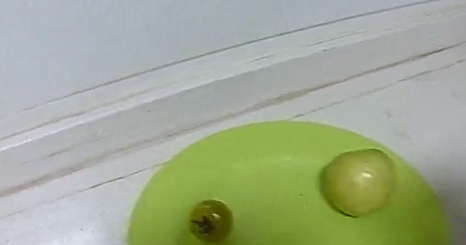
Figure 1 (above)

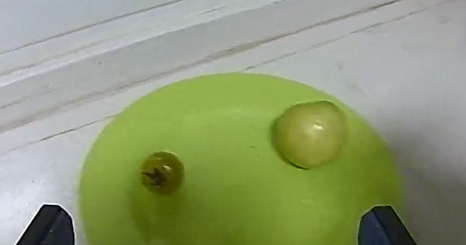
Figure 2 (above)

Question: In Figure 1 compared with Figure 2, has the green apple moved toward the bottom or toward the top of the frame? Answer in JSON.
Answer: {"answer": "toward the bottom"}

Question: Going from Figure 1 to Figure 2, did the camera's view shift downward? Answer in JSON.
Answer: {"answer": "yes"}

